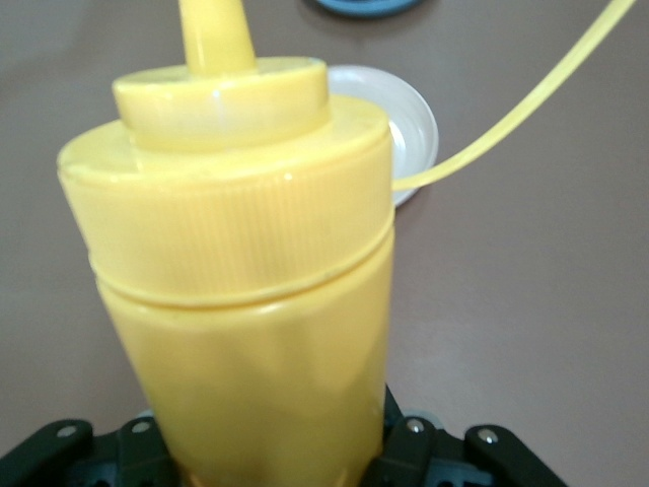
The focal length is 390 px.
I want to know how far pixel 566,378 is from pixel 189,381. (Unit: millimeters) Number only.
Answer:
329
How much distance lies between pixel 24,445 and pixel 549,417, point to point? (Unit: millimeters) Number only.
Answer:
327
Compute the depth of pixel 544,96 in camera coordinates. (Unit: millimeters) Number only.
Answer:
420
